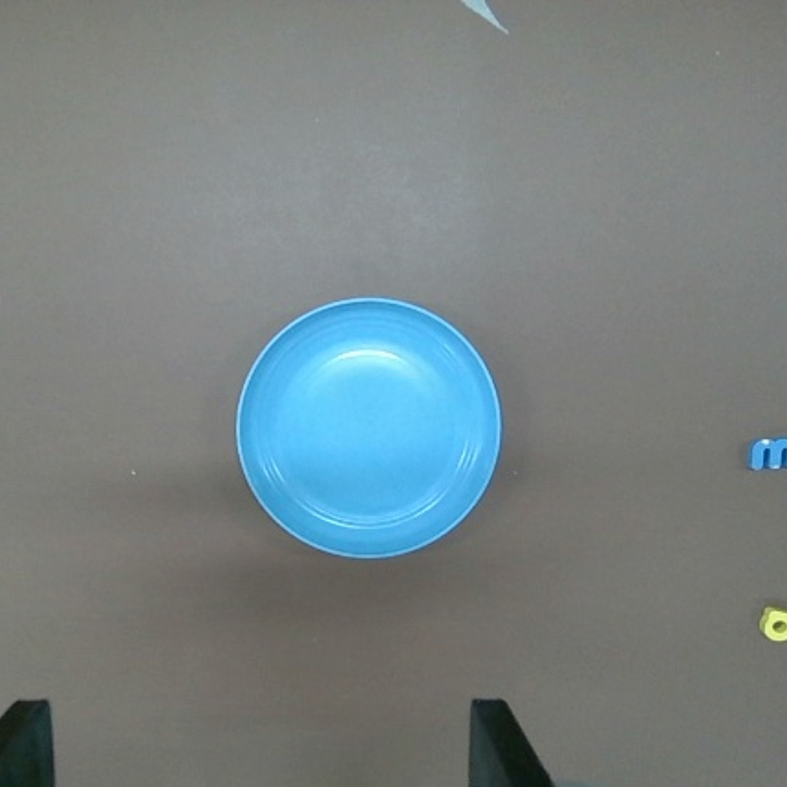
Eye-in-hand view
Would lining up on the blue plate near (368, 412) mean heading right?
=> Yep.
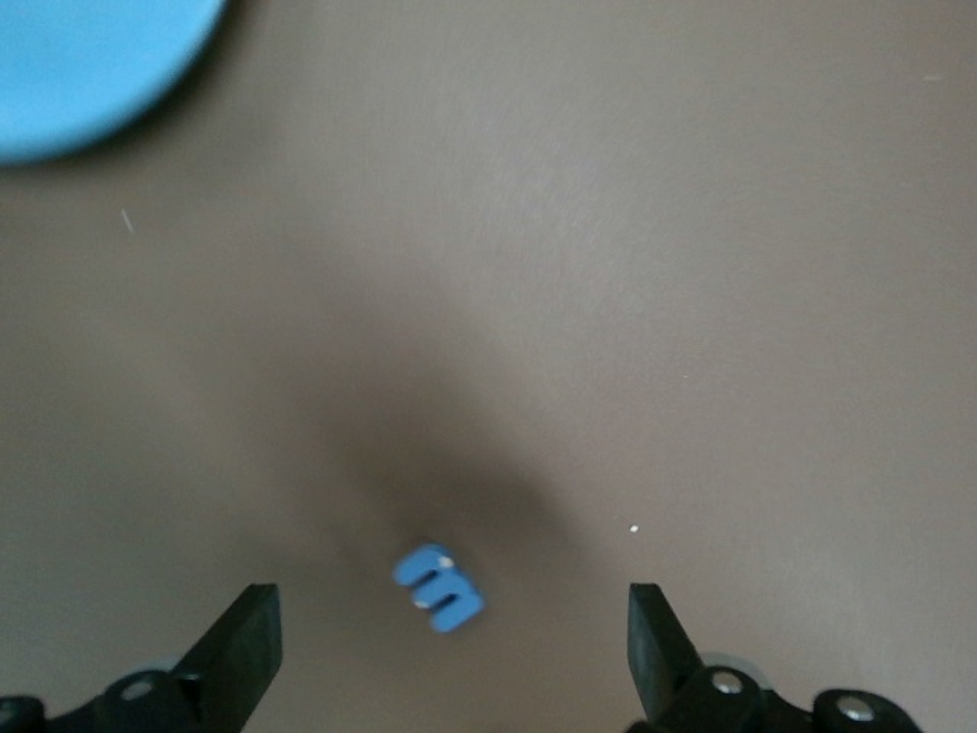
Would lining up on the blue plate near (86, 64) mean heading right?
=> Nope.
